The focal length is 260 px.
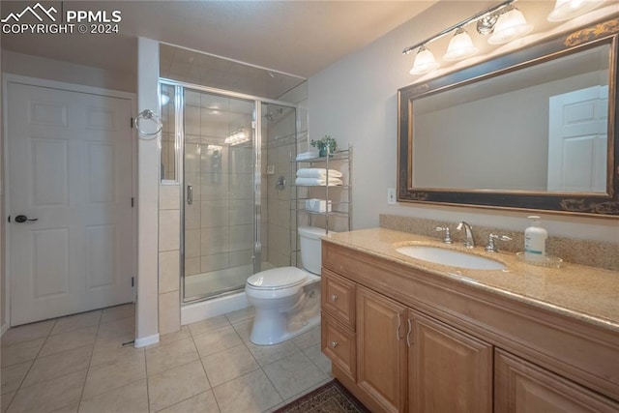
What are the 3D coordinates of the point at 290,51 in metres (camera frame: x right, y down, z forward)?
(-0.15, -1.24, 2.10)

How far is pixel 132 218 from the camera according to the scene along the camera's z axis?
258 centimetres

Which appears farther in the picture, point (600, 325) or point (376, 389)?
point (376, 389)

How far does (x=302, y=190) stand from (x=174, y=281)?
1436 millimetres

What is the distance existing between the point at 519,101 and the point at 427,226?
0.76 meters

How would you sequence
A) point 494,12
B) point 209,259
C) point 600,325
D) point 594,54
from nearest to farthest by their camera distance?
1. point 600,325
2. point 594,54
3. point 494,12
4. point 209,259

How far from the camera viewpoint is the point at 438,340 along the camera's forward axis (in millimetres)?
981

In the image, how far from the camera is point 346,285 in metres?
1.41

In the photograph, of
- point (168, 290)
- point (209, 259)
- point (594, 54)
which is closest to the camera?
point (594, 54)

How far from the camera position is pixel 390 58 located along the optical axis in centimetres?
178

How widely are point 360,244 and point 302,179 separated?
3.46 ft

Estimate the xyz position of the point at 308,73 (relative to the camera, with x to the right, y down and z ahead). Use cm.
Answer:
(-1, -128, 254)

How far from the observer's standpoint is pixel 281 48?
206cm

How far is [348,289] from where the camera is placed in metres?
1.40

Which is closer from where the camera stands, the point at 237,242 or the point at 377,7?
the point at 377,7

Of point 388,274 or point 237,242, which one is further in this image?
point 237,242

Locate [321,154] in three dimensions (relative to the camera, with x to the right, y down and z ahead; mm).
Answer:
(103, -443, 2230)

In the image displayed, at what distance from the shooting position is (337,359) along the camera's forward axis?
4.86ft

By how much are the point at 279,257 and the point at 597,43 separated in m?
2.72

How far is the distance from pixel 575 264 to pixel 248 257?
2.49 metres

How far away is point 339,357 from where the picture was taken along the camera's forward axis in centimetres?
147

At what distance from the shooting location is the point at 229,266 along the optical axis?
2.86m

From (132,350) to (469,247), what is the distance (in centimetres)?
229
